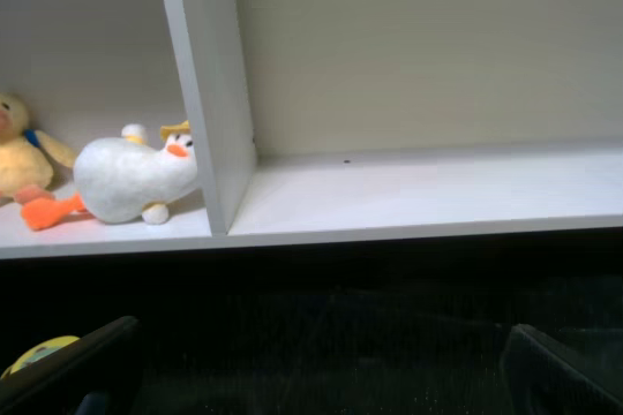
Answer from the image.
How far do the fingertips need to slide left or right to match up with the yellow duck plush? Use centimetres.
Answer: From here, 32.0 cm to the left.
How far is the yellow duck plush in front of your fingers, counting only the direction they point? Use centimetres.
Answer: Close to 27.5 cm.
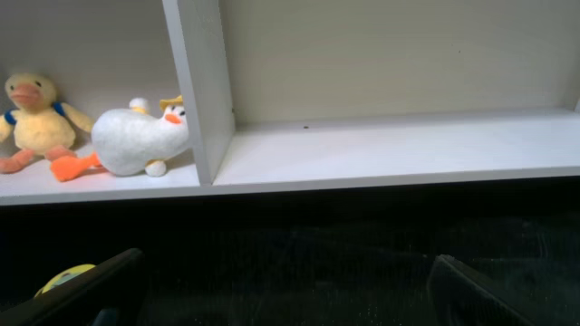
How far do the fingertips need to slide left or right to match up with the yellow duck? Use centimetres.
Answer: From here, 32.0 cm to the left.
How far is the yellow duck in front of your fingers, counting only the direction they point? Use centimetres.
Answer: Close to 27.5 cm.
